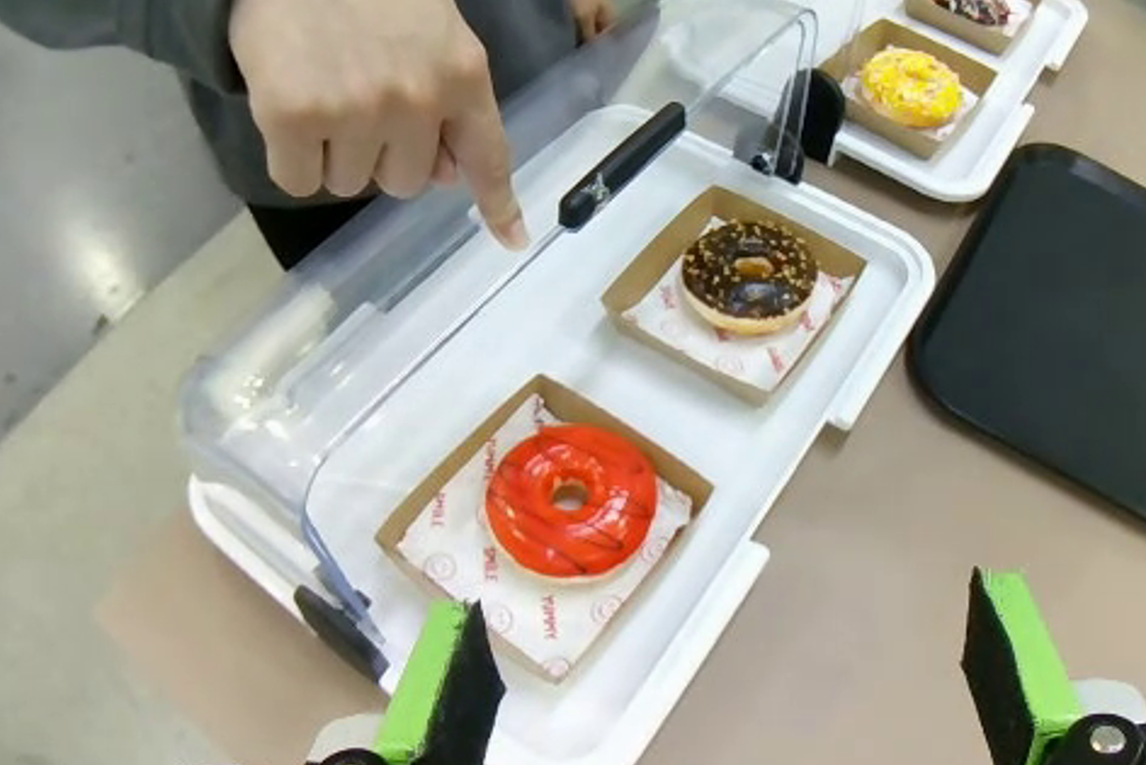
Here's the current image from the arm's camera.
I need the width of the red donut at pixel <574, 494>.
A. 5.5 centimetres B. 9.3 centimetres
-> B. 9.3 centimetres
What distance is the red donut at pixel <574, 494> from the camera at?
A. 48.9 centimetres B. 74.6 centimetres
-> A. 48.9 centimetres
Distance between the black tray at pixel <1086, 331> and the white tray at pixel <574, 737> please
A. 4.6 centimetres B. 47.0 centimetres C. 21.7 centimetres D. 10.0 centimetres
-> B. 47.0 centimetres
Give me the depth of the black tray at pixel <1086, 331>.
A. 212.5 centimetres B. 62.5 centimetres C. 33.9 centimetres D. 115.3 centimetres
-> B. 62.5 centimetres
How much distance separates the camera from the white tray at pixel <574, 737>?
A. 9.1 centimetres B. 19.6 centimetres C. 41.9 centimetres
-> C. 41.9 centimetres
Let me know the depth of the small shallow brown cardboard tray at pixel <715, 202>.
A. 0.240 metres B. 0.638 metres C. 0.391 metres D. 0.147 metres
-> B. 0.638 metres
